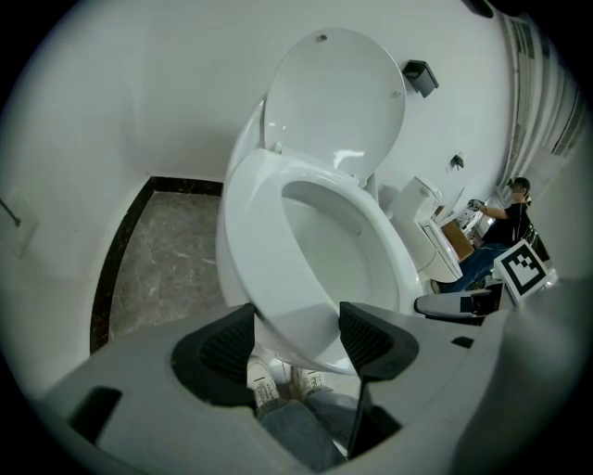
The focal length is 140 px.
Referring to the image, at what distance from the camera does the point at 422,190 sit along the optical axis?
704mm

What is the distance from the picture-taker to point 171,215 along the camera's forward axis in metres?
0.536

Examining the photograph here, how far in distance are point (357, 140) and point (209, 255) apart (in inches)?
25.59

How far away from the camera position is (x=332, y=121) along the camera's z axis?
289mm

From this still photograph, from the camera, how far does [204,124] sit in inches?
17.03

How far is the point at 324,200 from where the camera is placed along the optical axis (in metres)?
0.361

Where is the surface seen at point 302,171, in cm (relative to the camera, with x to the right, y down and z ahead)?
(1.5, -13.6, 27.5)

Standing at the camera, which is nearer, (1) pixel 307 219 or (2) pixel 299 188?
(2) pixel 299 188

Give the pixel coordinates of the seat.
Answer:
(249, 240)

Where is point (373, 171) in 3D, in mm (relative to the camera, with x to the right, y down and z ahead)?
(242, -202, 376)

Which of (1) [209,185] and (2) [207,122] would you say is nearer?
(2) [207,122]

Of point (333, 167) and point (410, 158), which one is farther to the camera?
point (410, 158)

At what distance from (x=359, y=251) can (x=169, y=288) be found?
0.637 meters

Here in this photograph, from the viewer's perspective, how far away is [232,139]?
52.2 cm

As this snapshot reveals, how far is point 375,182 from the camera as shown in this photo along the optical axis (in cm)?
39.0

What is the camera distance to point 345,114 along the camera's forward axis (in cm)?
28.0

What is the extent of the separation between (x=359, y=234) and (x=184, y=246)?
64.9 cm

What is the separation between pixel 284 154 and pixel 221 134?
44.6cm
